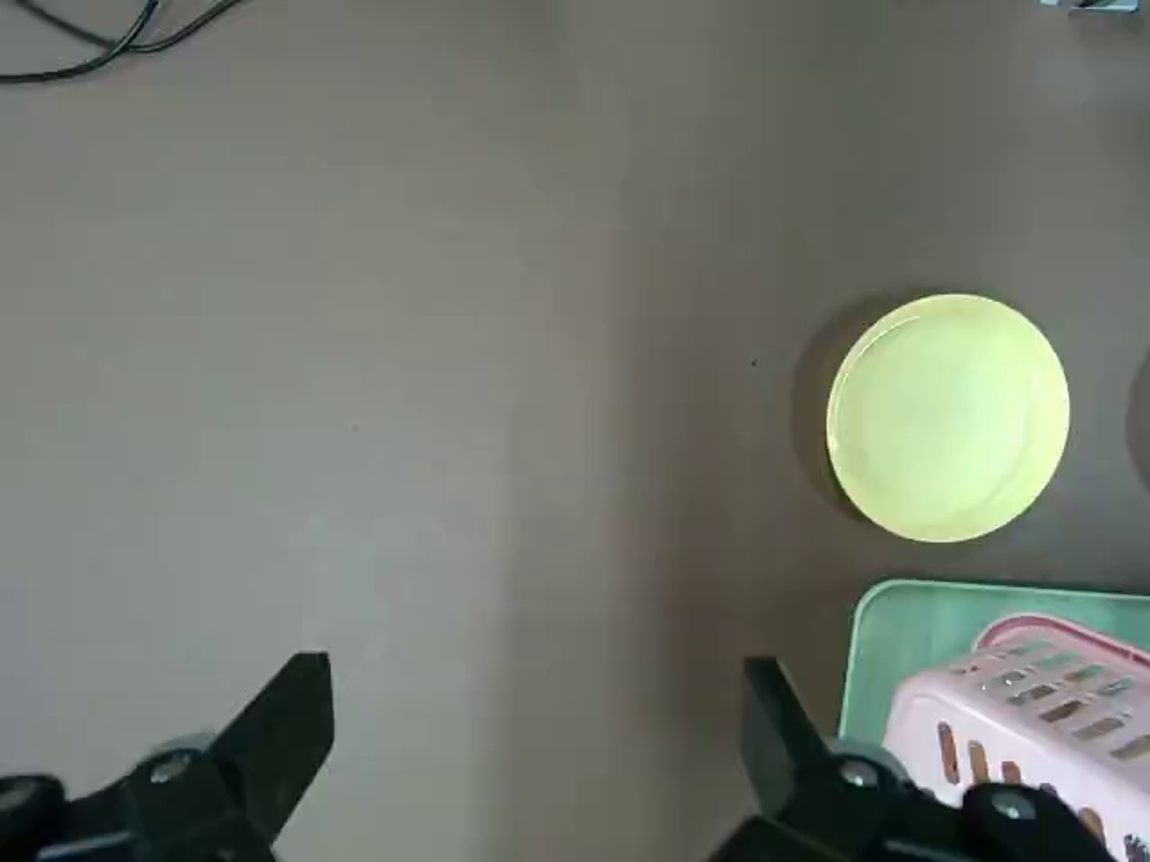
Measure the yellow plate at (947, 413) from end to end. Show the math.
Real size ≈ 18.4 cm
Endpoints: (947, 295), (947, 541)
Size in pixels = 541 − 295 = 246 px
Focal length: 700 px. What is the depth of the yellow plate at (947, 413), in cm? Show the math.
Depth = focal length × real size ÷ size in pixels = 700 × 18.4 ÷ 246 = 52.4 cm
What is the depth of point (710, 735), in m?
0.55
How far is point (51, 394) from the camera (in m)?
0.51
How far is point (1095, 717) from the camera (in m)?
0.31
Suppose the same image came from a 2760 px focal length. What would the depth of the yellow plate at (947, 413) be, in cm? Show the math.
Depth = focal length × real size ÷ size in pixels = 2760 × 18.4 ÷ 246 = 206.4 cm
